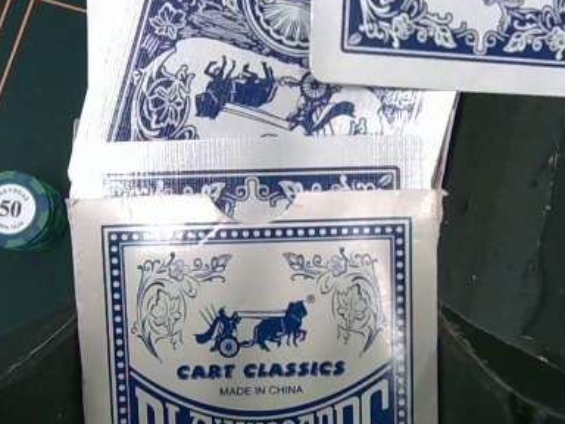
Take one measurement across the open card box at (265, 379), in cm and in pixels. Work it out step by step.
Actual span ≈ 5.0 cm
Endpoints: (83, 381), (435, 379)
Span in pixels = √((435 - 83)² + (381 - 379)²) = 352 px
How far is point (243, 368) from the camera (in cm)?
10.2
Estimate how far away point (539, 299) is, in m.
0.336
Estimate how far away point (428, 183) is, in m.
0.104
